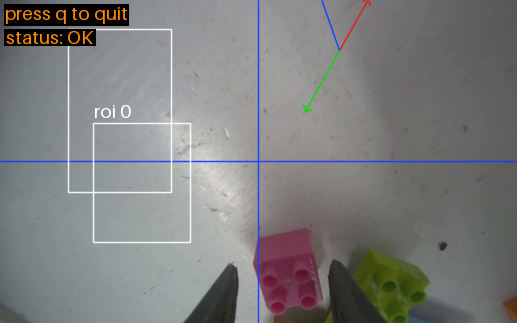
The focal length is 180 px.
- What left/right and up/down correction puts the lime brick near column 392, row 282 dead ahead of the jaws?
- 6.2 cm right / 0.6 cm down
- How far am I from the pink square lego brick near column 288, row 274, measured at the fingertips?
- 0.8 cm
